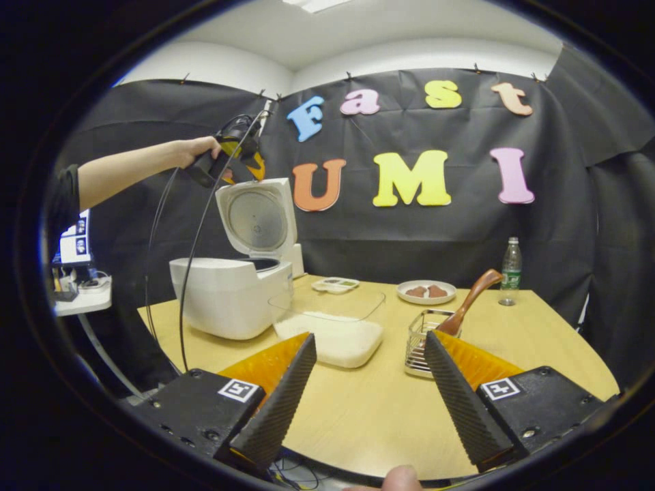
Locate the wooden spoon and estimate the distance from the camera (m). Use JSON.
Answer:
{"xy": [472, 298], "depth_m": 0.283}

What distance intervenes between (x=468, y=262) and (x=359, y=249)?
1.671ft

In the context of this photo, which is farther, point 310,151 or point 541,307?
point 310,151

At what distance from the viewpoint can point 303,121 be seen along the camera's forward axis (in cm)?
119.0

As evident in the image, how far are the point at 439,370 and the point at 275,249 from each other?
23.46 inches

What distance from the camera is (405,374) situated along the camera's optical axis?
27.4cm

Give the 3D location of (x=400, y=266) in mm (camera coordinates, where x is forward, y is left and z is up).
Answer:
(929, -326, -106)

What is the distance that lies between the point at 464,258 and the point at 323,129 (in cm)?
110.3

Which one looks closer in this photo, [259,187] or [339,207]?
[259,187]

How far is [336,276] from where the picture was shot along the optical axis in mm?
1081

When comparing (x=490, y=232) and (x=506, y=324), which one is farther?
(x=490, y=232)

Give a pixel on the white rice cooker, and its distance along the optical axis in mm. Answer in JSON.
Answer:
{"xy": [229, 296], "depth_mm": 372}

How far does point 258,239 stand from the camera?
66.4cm

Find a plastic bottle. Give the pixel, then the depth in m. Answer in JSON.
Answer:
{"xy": [510, 268], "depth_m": 0.468}

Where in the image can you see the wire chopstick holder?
(421, 330)

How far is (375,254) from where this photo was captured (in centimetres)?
98.9

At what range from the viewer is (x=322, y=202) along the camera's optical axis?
113.1 centimetres

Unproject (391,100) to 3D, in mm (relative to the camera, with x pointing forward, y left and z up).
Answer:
(925, -308, 933)

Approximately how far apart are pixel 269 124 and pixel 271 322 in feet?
4.990

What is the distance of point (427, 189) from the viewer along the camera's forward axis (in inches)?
34.10

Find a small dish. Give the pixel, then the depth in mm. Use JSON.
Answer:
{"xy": [334, 284], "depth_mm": 856}

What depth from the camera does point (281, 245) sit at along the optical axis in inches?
24.76
